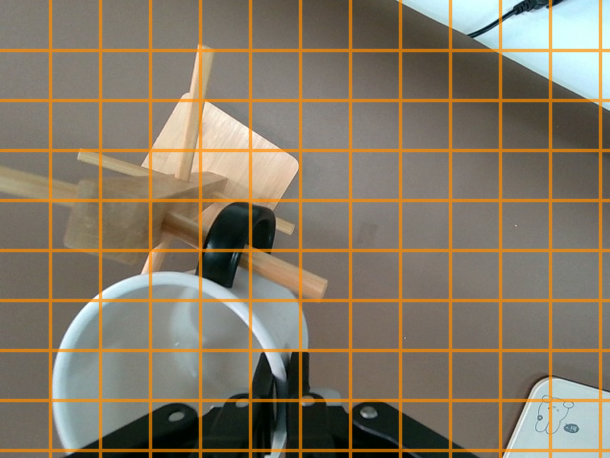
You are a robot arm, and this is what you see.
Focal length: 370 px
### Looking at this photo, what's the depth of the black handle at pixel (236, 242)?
142 millimeters

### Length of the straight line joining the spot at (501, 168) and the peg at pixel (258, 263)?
466 millimeters

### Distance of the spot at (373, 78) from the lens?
465 millimeters

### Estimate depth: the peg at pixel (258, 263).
151 millimeters

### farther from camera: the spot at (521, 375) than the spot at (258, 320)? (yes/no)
yes

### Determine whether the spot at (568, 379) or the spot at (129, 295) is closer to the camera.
the spot at (129, 295)

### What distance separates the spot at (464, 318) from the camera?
532 millimeters

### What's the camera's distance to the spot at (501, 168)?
504 millimeters

